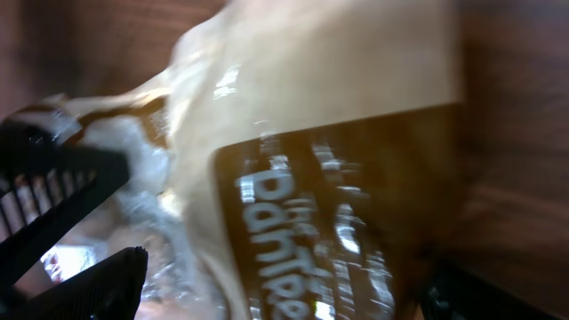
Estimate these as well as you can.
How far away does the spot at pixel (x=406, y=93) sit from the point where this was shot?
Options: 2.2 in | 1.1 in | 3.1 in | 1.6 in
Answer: 3.1 in
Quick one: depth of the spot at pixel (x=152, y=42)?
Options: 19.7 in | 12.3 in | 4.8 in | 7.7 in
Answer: 4.8 in
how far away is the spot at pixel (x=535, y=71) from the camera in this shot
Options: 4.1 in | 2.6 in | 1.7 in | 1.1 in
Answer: 2.6 in
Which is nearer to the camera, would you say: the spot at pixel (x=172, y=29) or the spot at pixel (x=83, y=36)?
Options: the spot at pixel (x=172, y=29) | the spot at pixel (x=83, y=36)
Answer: the spot at pixel (x=172, y=29)
